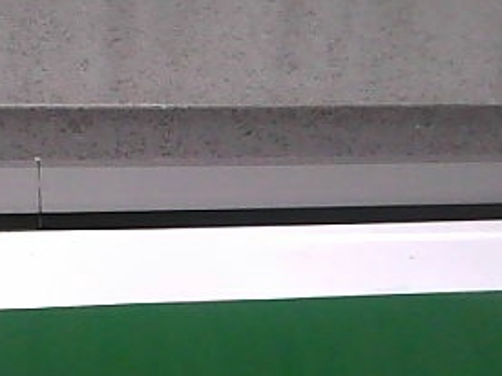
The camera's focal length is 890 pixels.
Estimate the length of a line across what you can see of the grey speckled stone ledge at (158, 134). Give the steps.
Physical size ~ 3.6 cm
Opposite edges: (158, 109), (158, 162)
Size in pixels = 162 - 109 = 53 px
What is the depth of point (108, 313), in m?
0.448
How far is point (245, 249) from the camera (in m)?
0.613
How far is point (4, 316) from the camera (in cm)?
44.3
